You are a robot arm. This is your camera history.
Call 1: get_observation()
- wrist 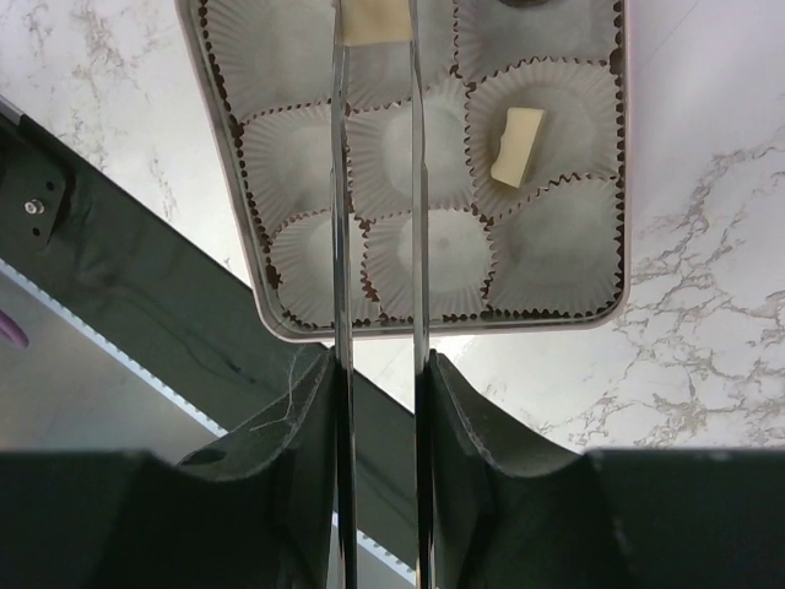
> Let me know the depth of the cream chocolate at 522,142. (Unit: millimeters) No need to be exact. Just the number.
220
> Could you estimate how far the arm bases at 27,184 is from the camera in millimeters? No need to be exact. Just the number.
323
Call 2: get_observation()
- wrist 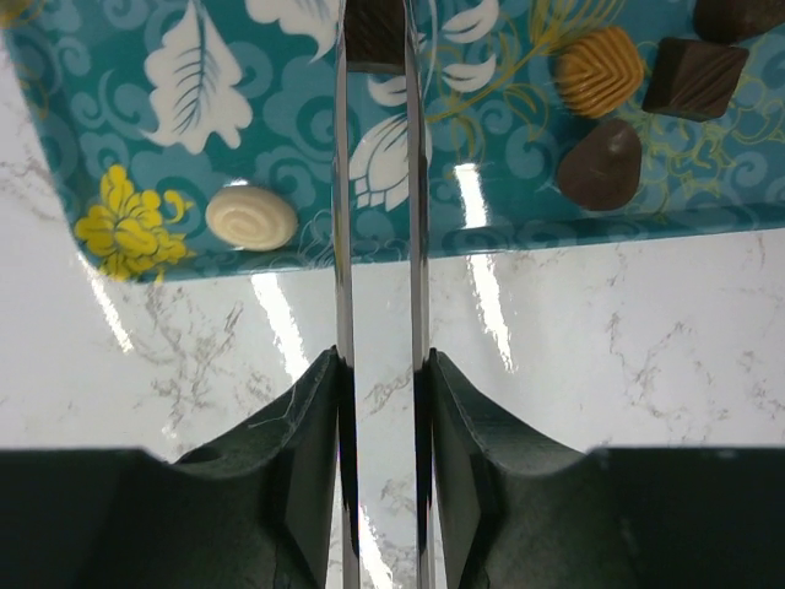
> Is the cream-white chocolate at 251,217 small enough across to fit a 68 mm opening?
Yep
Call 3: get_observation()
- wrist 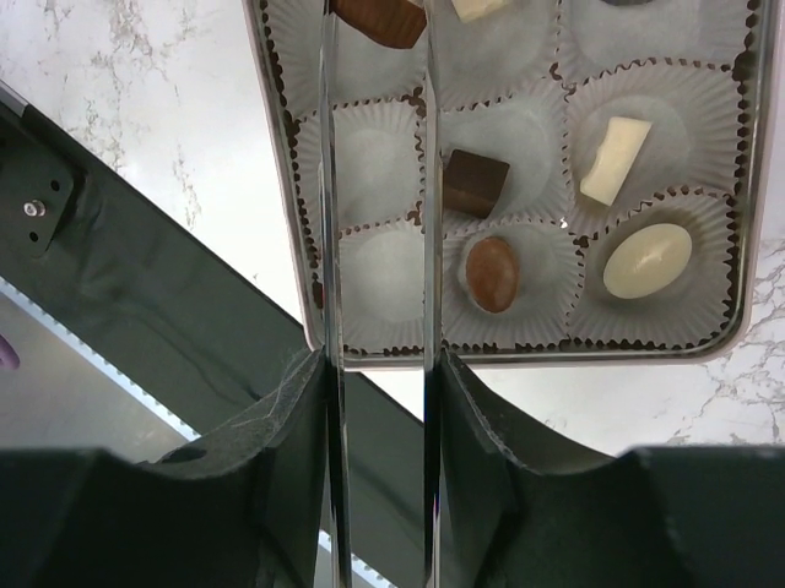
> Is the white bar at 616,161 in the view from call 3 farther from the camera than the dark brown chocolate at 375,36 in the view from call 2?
Yep
